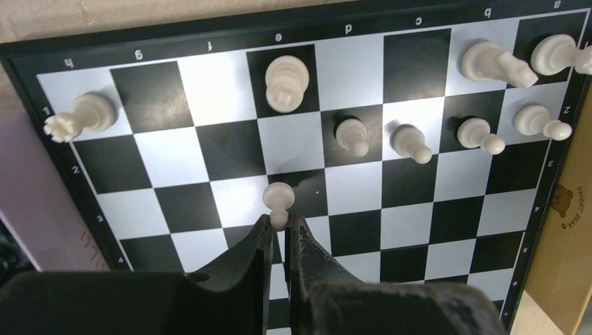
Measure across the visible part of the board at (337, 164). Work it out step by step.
Physical size ≈ 27.8 cm
Edge pixels: (57, 167), (561, 163)
Apparent size = √((561 − 57)² + (167 − 163)²) = 504 px
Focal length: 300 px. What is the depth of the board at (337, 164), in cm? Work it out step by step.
Depth = focal length × physical size ÷ apparent size = 300 × 27.8 ÷ 504 = 16.5 cm
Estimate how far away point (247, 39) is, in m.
0.133
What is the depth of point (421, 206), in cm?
17.9
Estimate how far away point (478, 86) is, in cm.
14.8
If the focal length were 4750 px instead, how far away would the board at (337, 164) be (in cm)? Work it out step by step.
Depth = focal length × physical size ÷ apparent size = 4750 × 27.8 ÷ 504 = 262.0 cm
